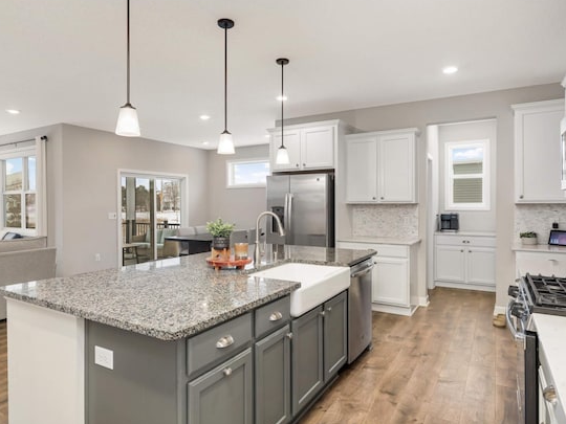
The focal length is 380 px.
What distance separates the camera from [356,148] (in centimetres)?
496

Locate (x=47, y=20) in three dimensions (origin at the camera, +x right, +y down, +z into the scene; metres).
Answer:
(-1.70, -1.38, 2.70)

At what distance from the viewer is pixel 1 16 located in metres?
2.64

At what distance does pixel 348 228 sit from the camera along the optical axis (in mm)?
5154

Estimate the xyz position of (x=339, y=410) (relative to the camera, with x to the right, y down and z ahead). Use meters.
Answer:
(0.36, 1.29, 2.46)

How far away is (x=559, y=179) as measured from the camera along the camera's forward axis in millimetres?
3788

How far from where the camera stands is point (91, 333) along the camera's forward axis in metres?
1.71

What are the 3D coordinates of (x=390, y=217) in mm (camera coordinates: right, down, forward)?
(1455, 70, 5103)

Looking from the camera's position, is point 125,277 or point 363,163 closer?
point 125,277

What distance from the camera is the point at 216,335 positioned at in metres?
1.59

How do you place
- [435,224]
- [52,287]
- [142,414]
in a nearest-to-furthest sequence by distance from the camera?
[142,414]
[52,287]
[435,224]

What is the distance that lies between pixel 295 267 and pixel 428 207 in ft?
9.49

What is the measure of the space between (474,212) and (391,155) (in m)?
2.33

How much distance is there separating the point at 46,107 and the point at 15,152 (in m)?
2.35

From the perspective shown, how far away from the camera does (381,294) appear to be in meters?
4.58

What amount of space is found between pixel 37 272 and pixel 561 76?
6.28 metres

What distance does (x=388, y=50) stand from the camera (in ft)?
10.7

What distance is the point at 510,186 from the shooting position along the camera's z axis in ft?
14.0

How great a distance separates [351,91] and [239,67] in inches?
57.7

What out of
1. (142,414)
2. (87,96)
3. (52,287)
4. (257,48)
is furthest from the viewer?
(87,96)

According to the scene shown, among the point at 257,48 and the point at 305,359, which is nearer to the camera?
the point at 305,359

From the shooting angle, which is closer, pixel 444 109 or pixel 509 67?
pixel 509 67

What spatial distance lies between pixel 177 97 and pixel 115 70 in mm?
1029
